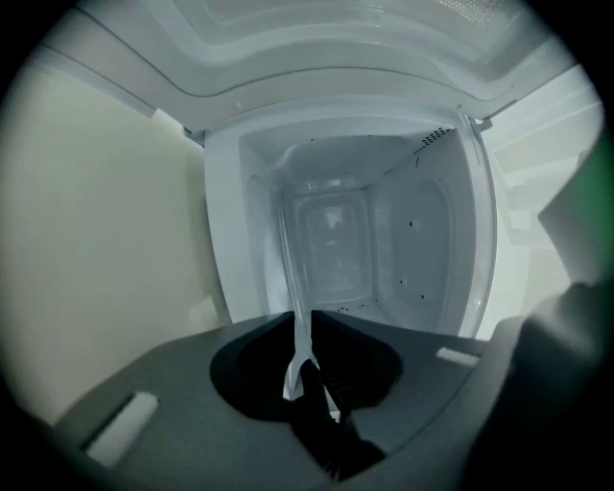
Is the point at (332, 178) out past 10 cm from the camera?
yep
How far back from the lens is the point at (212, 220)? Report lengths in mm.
around 89 mm
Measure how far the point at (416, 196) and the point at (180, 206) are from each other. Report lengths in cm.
around 24.8 cm
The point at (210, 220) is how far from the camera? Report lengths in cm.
around 8.9 cm
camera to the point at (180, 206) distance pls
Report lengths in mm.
around 82 mm
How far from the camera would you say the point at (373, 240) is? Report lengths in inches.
around 12.5 in
